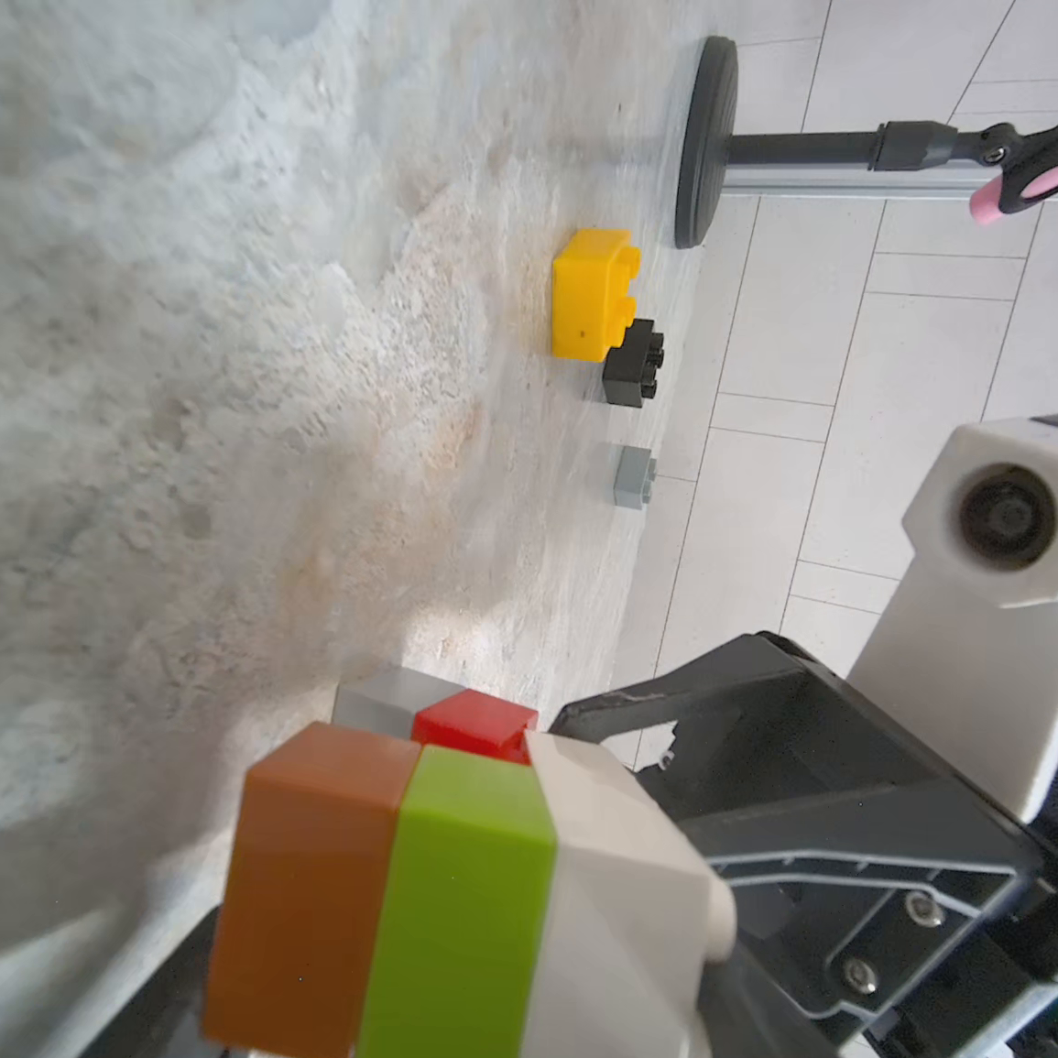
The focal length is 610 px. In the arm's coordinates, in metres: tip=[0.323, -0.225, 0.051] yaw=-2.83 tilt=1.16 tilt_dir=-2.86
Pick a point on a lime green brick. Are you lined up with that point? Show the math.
Lime green brick: at (473, 853)
Going straight down, the gripper lands at: (262, 837)
Offset right in the image ≈ -0.014 m (measured parallel to the ground, though from here the point appears right of the landing spot)
Offset up in the image ≈ 0.035 m (measured parallel to the ground, though from here the point appears below the landing spot)
Image right, in the arm's axes = (cos(yaw), sin(yaw)) = (cos(-2.83), sin(-2.83)) = (-0.952, -0.307)
Image up, in the arm's axes = (-sin(yaw), cos(yaw)) = (0.307, -0.952)
Move = offset right * image right + offset up * image up = -0.014 * (-0.952, -0.307) + 0.035 * (0.307, -0.952) = (0.024, -0.029) m
Target = tip + move = (0.323, -0.225) + (0.024, -0.029) = (0.347, -0.254) m
Length of the move = sqrt(0.024^2 + (-0.029)^2) = 0.038 m
Lined up (within 0.02 m)? 0.038 >= 0.02, so no
